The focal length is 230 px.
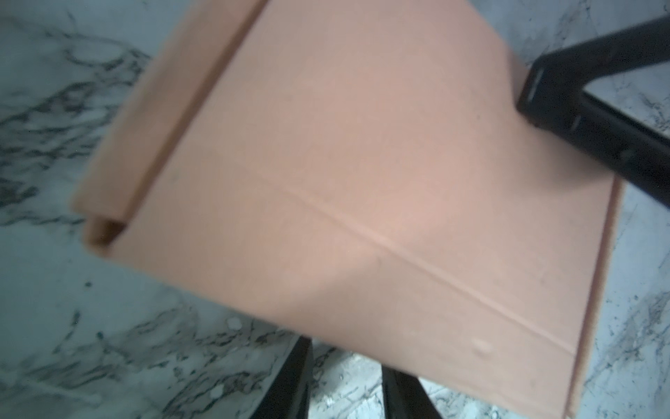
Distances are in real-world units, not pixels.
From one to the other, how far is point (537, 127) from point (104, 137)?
152 mm

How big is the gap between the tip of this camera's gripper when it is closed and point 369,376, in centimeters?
2.6

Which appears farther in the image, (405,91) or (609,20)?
(609,20)

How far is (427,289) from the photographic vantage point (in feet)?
0.219

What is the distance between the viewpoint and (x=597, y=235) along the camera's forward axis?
0.096 meters

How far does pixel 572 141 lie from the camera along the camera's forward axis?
7.5cm

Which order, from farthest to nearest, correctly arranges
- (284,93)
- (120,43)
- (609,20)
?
1. (609,20)
2. (120,43)
3. (284,93)

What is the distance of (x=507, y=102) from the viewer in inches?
3.27

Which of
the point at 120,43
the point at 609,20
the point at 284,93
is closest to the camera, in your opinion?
the point at 284,93

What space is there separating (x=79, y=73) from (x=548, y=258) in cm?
17.1

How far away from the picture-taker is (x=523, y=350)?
0.261ft

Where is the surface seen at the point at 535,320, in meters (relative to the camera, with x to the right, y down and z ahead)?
(0.067, 0.034, 0.082)

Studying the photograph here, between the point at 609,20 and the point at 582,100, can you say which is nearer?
the point at 582,100

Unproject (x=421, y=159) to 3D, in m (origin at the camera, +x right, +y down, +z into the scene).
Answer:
(0.023, -0.015, 0.070)

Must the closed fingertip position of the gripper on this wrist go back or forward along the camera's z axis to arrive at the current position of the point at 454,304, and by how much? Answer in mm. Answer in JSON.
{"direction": "back", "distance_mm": 24}

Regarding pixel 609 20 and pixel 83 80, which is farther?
pixel 609 20

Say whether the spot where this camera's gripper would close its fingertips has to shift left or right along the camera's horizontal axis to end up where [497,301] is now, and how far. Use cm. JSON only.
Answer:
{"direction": "right", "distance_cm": 5.0}

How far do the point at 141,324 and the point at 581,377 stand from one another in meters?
0.163

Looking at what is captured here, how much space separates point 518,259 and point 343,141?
7.0 centimetres

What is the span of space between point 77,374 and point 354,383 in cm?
9.8

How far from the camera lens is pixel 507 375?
0.250ft

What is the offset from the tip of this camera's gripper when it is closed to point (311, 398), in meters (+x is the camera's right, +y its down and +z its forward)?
(-0.014, 0.022, 0.005)

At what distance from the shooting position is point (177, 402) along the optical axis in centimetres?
8.4

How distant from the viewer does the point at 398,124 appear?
2.68 inches

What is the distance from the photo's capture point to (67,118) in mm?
75

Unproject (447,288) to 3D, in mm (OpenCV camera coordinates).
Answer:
(30, 20, 69)
